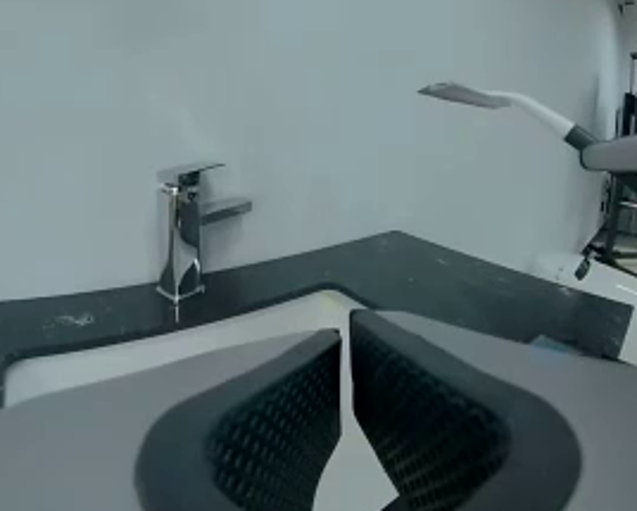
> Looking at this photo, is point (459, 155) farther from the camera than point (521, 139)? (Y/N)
N
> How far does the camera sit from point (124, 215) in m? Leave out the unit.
0.454
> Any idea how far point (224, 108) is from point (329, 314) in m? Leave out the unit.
0.343
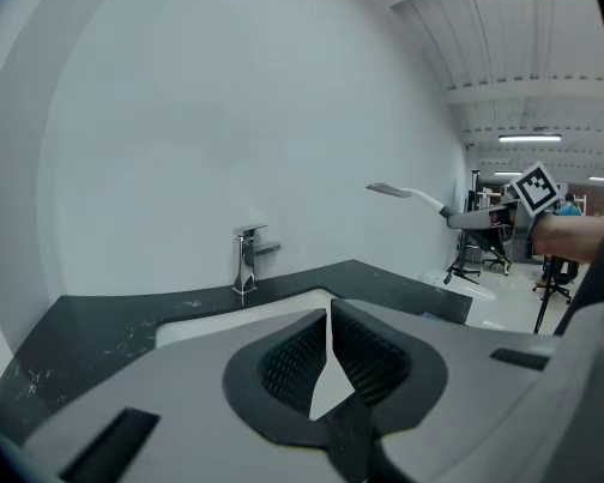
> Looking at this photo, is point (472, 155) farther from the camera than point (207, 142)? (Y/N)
Y
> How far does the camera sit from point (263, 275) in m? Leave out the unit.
0.561
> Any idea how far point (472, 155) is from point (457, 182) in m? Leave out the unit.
1.232
